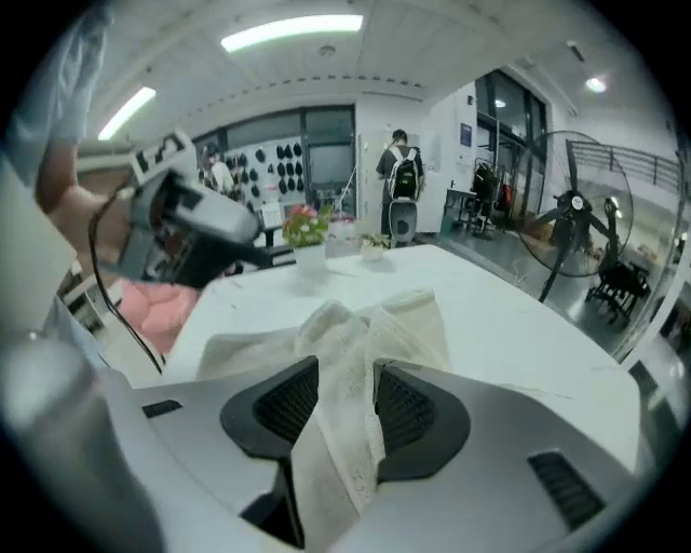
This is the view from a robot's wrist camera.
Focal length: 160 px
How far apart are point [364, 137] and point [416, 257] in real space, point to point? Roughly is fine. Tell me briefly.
Point [416, 257] lies at a distance from point [364, 137] of about 2.50 m.
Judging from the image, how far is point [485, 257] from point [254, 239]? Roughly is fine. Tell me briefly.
Point [254, 239] lies at a distance from point [485, 257] of about 2.34 m.
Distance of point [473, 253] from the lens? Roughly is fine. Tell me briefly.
The camera sees point [473, 253] at a depth of 1.78 m.
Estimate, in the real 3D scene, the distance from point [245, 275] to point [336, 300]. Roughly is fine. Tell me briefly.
The vector from point [245, 275] to point [336, 300] has a length of 0.26 m.
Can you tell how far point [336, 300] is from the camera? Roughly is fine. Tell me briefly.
Along the camera's viewing axis, point [336, 300] is 0.29 m out.
